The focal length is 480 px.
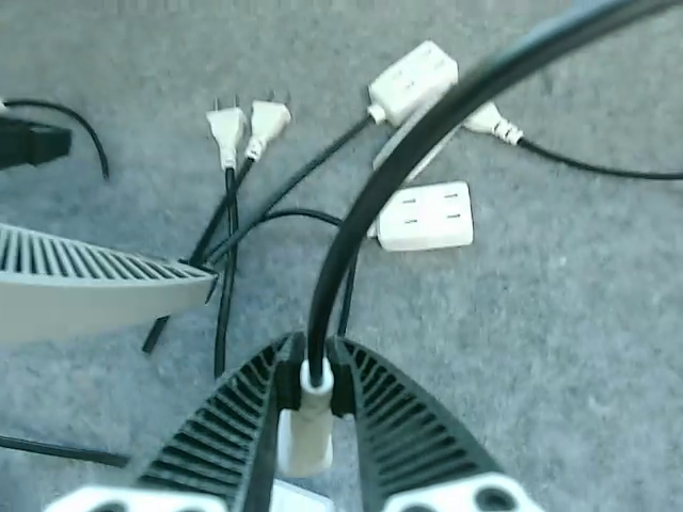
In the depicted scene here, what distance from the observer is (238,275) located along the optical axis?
0.938 ft

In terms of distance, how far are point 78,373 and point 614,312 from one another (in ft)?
0.958

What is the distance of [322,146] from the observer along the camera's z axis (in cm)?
30.9

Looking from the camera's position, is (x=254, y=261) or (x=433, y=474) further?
(x=254, y=261)

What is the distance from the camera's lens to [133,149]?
13.35 inches

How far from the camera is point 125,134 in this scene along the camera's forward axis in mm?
346

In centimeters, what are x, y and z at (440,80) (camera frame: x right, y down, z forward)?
(5.9, -10.0, 28.3)

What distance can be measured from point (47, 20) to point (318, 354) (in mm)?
441

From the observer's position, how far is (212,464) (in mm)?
84

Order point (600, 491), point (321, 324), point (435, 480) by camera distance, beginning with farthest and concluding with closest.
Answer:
1. point (600, 491)
2. point (321, 324)
3. point (435, 480)

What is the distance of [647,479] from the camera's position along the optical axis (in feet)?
0.688

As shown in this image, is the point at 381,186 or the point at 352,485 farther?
the point at 352,485

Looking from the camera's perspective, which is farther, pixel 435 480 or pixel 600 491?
pixel 600 491

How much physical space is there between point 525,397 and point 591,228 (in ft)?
0.315

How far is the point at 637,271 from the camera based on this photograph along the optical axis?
0.800ft

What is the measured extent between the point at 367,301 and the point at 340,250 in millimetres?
174

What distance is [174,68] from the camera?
36.2 cm

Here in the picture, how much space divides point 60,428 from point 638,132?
0.363m

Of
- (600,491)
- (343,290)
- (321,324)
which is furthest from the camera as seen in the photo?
(343,290)

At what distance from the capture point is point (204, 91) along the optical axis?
0.347 meters

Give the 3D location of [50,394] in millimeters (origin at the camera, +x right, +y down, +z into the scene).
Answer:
(-166, 83, 281)

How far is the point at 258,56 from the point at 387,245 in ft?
0.597

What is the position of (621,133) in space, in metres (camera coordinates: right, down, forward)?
(0.159, -0.066, 0.273)
